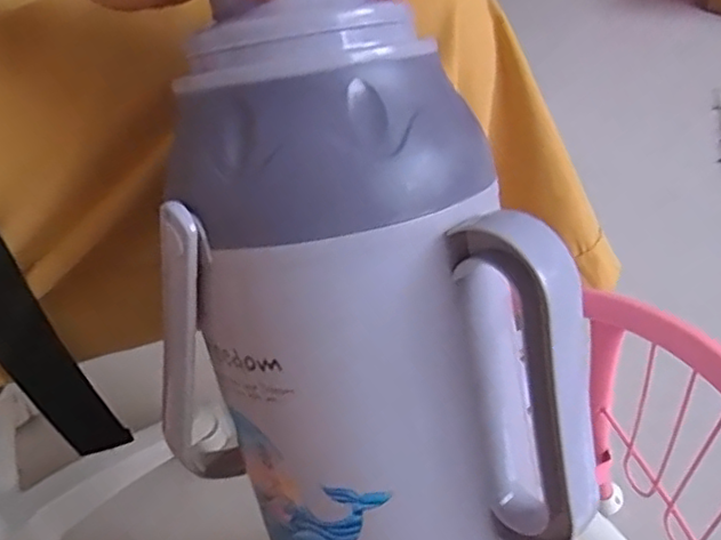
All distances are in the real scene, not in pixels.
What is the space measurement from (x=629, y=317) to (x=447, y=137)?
0.598 ft

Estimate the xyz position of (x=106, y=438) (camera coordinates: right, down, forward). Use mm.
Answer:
(-151, 104, 421)

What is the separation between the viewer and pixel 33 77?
37.7 cm

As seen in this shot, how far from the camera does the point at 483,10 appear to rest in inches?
16.91

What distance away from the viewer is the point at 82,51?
38.5cm

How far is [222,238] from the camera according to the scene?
0.269 meters

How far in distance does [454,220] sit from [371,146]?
0.045m

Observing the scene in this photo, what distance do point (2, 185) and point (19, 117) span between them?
3.7 centimetres

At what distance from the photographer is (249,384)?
290mm

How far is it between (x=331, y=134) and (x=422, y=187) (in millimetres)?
40

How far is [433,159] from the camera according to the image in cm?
26.9

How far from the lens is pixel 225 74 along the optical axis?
0.924 feet

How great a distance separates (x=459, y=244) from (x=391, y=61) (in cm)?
7.9

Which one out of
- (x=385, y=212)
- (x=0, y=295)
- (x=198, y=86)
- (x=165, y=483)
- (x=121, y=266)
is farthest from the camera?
(x=165, y=483)

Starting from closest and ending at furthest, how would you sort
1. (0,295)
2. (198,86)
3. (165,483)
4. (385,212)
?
(385,212) < (198,86) < (0,295) < (165,483)

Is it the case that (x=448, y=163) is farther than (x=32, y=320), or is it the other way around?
(x=32, y=320)

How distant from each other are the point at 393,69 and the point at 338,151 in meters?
0.045

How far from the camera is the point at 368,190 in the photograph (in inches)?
9.99

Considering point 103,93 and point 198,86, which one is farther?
point 103,93

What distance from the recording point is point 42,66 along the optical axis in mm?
379

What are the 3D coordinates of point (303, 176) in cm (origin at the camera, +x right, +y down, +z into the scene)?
(-2.0, -3.4, 25.6)

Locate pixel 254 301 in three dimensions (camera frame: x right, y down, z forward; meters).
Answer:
(-0.041, 0.014, 0.274)

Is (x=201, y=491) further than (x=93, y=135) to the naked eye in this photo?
Yes
